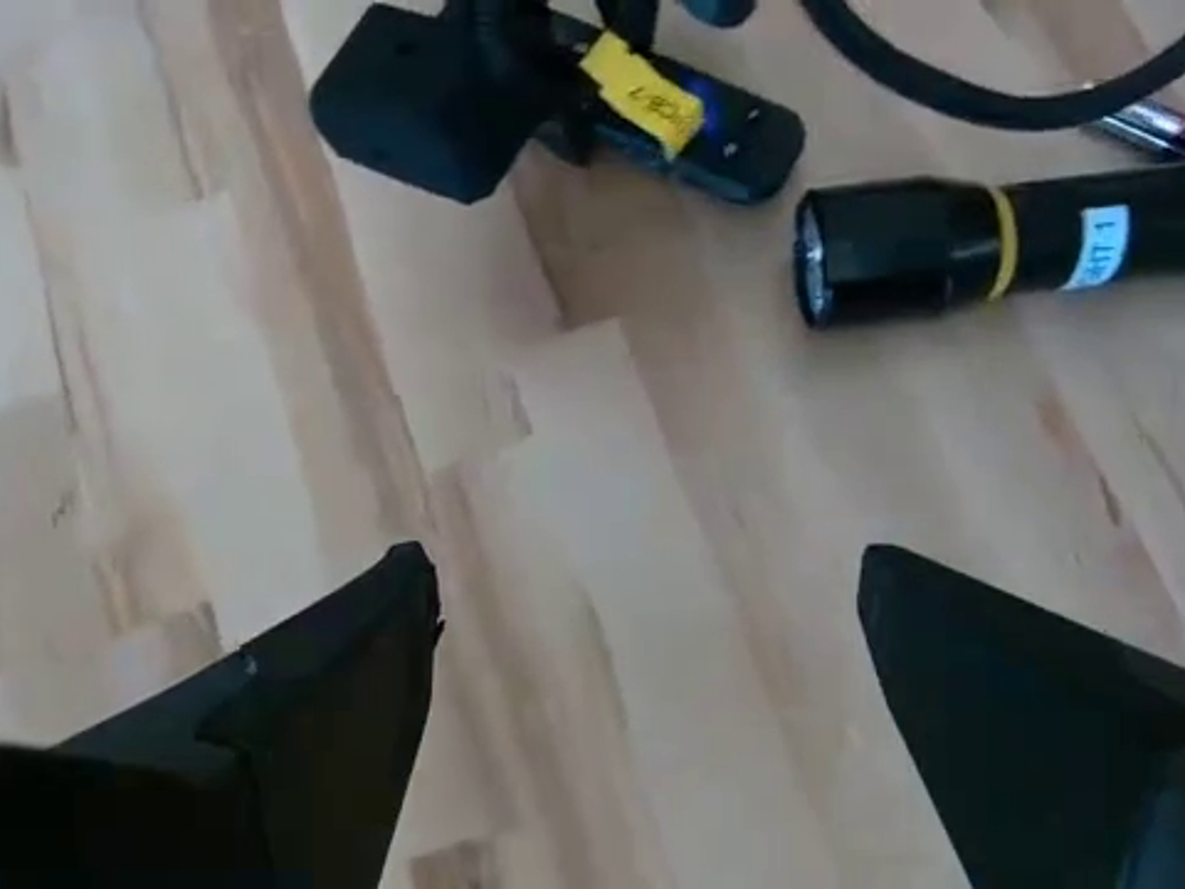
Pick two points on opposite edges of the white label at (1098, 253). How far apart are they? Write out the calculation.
Physical size ≈ 2.7 cm
Endpoints: (1089, 288), (1111, 205)
Apparent size = √((1111 - 1089)² + (288 - 205)²) = 86 px
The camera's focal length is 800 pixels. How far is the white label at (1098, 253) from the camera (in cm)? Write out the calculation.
Distance from the camera = focal length × physical size / apparent size = 800 × 2.7 / 86 = 25.1 cm
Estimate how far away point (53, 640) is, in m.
0.303
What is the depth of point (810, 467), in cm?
27.9
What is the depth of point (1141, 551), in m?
0.258
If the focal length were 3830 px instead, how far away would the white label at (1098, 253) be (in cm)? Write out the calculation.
Distance from the camera = focal length × physical size / apparent size = 3830 × 2.7 / 86 = 120.2 cm
